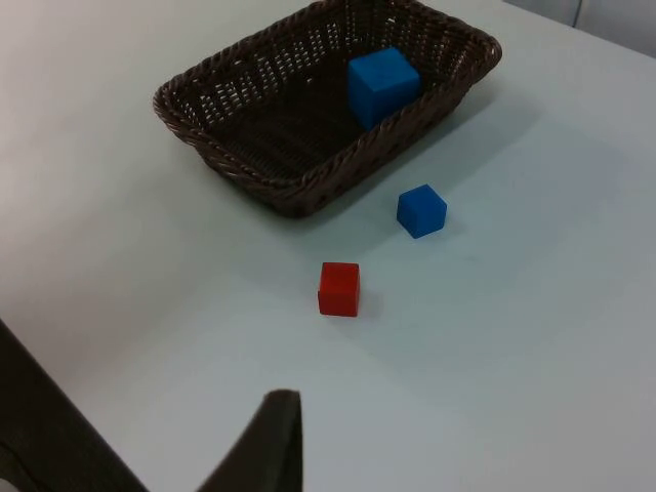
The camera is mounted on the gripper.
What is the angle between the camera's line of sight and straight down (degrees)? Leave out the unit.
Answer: 42
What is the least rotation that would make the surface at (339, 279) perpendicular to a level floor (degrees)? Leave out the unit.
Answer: 85
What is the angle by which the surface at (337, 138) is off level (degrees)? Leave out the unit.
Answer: 1
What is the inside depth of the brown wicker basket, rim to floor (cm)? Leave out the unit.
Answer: 5.8
